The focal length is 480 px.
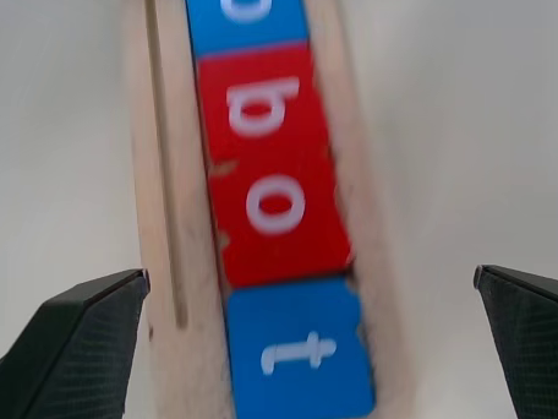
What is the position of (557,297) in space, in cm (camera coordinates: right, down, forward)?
(4.4, 1.4, 7.4)

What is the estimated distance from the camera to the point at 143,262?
113 millimetres

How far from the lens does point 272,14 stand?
12.9cm

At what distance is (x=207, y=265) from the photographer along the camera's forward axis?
11.1 cm

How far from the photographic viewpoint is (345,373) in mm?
98

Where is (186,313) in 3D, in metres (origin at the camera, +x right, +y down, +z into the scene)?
(-0.021, 0.023, 0.107)

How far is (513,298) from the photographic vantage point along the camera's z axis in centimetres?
8.7

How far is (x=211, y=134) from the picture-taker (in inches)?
4.66

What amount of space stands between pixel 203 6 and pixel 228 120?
0.112 feet

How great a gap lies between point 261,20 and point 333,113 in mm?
31

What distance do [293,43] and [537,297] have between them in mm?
84

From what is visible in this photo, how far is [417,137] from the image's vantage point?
0.440ft

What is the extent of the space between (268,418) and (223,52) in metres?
0.09

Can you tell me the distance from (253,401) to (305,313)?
0.02 m

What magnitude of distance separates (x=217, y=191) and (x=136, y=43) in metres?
0.05

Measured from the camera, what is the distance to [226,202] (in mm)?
113

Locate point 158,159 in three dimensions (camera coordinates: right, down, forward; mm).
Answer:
(-29, -12, 120)

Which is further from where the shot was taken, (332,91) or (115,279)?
(332,91)

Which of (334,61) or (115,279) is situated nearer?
(115,279)

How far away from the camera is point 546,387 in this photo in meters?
0.07
